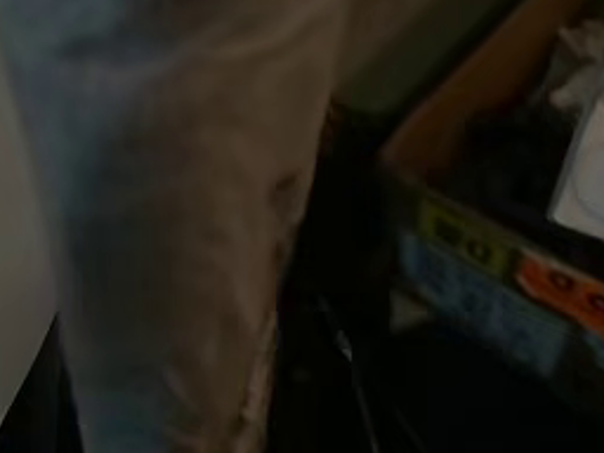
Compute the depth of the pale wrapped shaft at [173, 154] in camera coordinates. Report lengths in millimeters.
64 millimeters

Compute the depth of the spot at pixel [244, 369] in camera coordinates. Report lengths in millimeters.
64 millimeters

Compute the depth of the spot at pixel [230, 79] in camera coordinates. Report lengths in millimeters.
64 millimeters

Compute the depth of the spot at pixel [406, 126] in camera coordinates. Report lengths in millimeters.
701 millimeters

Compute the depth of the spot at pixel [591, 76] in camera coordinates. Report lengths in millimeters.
777 millimeters

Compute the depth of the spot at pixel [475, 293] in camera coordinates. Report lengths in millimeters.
727 millimeters

